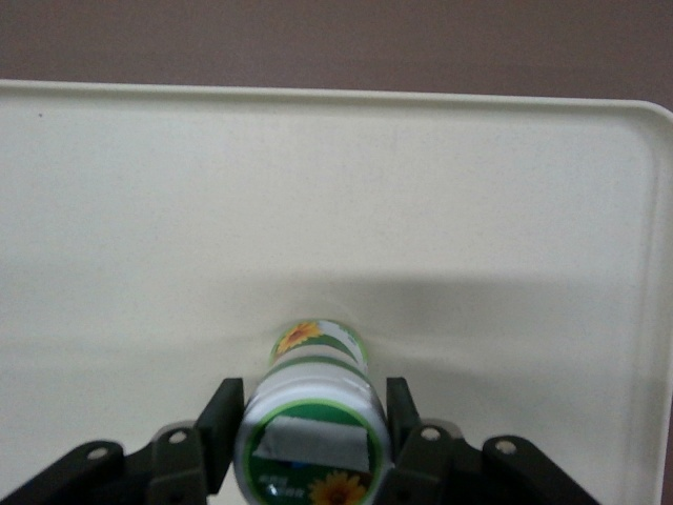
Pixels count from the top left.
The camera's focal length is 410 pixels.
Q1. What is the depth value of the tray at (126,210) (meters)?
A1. ~0.210 meters

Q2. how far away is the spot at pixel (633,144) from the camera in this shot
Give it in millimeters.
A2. ~208 millimeters

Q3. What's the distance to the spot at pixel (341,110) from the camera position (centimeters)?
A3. ~20.6 centimeters

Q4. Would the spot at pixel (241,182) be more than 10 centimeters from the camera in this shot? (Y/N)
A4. Y

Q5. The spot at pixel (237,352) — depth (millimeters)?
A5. ~217 millimeters

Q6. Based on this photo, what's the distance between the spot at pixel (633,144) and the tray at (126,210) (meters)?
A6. ~0.266 meters

